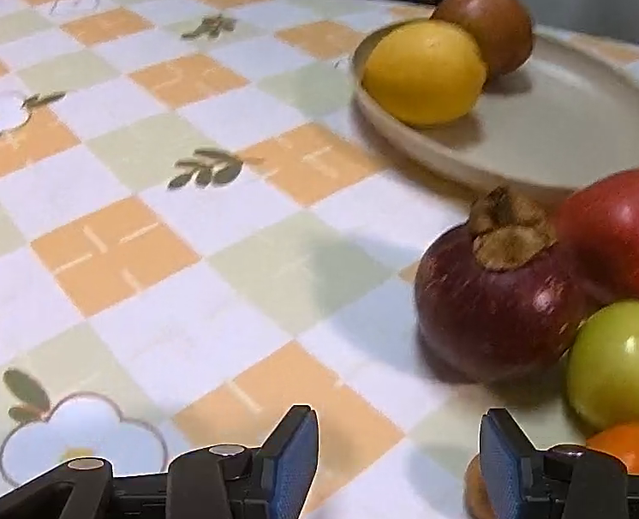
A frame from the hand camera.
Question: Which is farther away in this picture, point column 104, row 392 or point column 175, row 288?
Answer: point column 175, row 288

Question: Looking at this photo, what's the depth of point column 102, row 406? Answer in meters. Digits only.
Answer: 0.203

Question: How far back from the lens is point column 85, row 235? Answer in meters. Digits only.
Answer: 0.261

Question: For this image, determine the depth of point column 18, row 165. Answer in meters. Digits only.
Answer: 0.294

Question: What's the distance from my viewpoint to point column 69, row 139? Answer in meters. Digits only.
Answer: 0.311

